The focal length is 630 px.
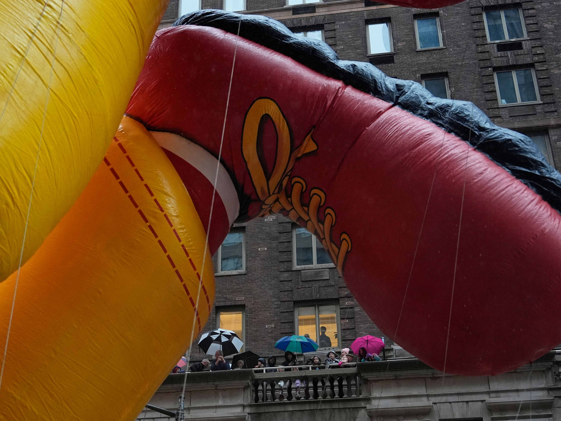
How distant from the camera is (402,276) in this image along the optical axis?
11.9ft

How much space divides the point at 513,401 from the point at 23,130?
1388 cm

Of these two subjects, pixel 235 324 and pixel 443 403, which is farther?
pixel 235 324

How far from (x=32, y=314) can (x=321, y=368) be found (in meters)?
12.3

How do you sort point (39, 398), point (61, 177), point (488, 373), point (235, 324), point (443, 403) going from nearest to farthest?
point (61, 177)
point (39, 398)
point (488, 373)
point (443, 403)
point (235, 324)

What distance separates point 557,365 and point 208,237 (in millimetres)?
12698

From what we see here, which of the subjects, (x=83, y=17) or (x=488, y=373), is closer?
(x=83, y=17)

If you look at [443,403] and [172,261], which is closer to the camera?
[172,261]

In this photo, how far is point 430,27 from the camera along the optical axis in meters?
22.0

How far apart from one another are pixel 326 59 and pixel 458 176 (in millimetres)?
1140

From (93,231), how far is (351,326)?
1592cm

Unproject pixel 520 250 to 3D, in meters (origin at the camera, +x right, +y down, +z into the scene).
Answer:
(1.28, 0.21, 3.37)

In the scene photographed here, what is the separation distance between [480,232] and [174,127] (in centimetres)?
190

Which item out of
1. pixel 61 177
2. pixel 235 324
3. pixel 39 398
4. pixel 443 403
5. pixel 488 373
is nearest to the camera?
pixel 61 177

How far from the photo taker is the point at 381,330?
4022mm

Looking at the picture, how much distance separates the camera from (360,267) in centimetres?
383

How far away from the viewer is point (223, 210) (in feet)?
12.9

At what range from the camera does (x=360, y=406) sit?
47.4 ft

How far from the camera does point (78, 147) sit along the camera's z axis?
2575 millimetres

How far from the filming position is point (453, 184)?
355 centimetres

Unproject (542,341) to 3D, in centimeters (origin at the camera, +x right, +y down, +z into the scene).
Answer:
(144, 72, 348)

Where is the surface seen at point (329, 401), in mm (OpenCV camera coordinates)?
(1132, 4376, 14526)

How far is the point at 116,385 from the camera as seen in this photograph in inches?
129
